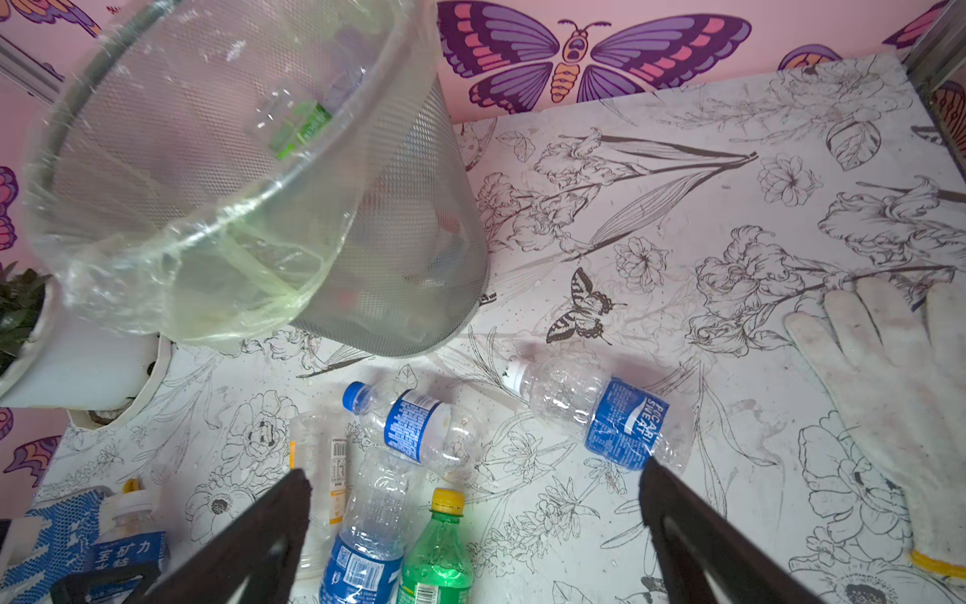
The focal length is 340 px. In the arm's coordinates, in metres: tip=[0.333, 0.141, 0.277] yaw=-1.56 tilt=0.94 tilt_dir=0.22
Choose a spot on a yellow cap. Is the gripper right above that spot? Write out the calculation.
Yellow cap: pixel (448, 500)
Where the gripper would land: (552, 478)
Offset right in the image ≈ -0.091 m
Offset up in the image ≈ -0.017 m
Image right, in the arm's axes = (cos(yaw), sin(yaw)) = (cos(-1.56), sin(-1.56)) = (0.011, -1.000)
Image up, in the arm's axes = (-sin(yaw), cos(yaw)) = (1.000, 0.011)
Move = offset right * image right + offset up * image up = -0.091 * (0.011, -1.000) + (-0.017) * (1.000, 0.011) = (-0.018, 0.091) m
Goal = tip + move = (0.333, 0.141) + (-0.018, 0.091) = (0.315, 0.232) m
Distance to move = sqrt((-0.018)^2 + 0.091^2) = 0.093 m
Lined up (within 0.02 m)? 0.093 >= 0.02, so no
